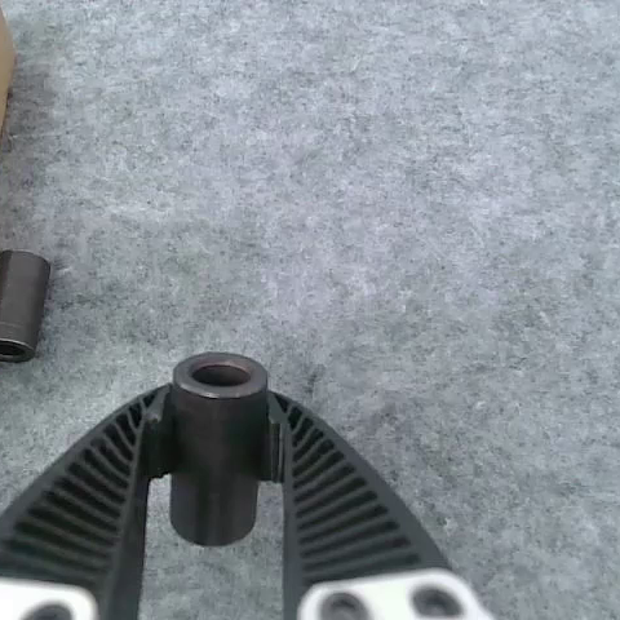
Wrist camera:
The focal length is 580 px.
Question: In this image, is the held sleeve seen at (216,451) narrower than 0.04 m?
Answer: yes

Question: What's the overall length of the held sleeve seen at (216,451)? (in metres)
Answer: The longest side of the held sleeve seen at (216,451) is approximately 0.042 m.

